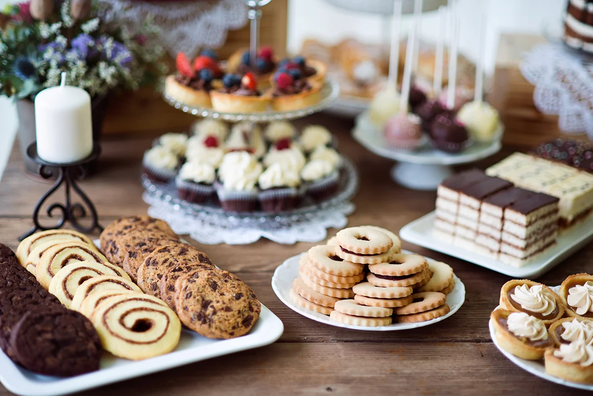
<question>Along whichever side is longest, how long is the white ceramic cake stand located at (422, 158) (meters)?</question>
<answer>approx. 0.24 metres</answer>
<question>Held next to each other, which is bigger, the cake pop stick located at (408, 68) or the white round plate located at (291, 275)?</question>
<answer>the white round plate</answer>
<question>What's the camera's distance to the white round plate located at (291, 275) (meters)?</question>
<answer>approx. 1.24 metres</answer>
<question>The white lace doily located at (252, 228) length (meters)?</question>
<answer>approx. 0.28 metres</answer>
